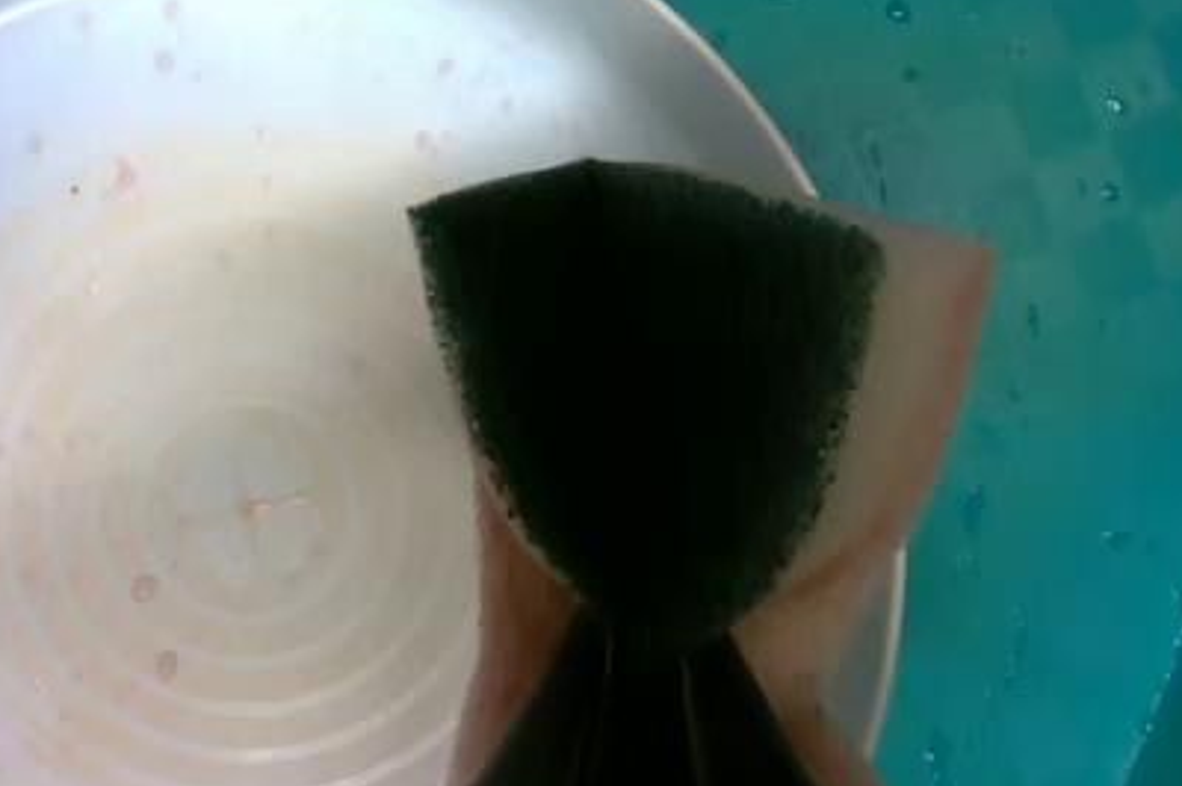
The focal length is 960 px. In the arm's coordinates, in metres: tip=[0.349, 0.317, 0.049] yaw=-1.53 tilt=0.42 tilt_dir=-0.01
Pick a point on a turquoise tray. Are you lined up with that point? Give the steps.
Turquoise tray: pixel (1145, 22)
Spot straight below the gripper: (634, 529)
Gap right in the picture ≈ 0.078 m
Gap up in the picture ≈ 0.079 m
Picture right, in the arm's axes = (cos(yaw), sin(yaw)) = (cos(-1.53), sin(-1.53)) = (0.041, -0.999)
Picture up, in the arm's axes = (-sin(yaw), cos(yaw)) = (0.999, 0.041)
Move = gap right · picture right + gap up · picture up = 0.078 · (0.041, -0.999) + 0.079 · (0.999, 0.041) = (0.082, -0.075) m
Target = tip + move = (0.349, 0.317) + (0.082, -0.075) = (0.431, 0.242) m
Length of the move = √(0.082² + (-0.075)²) = 0.111 m
Lined up (within 0.02 m)? 0.111 ≥ 0.02, so no
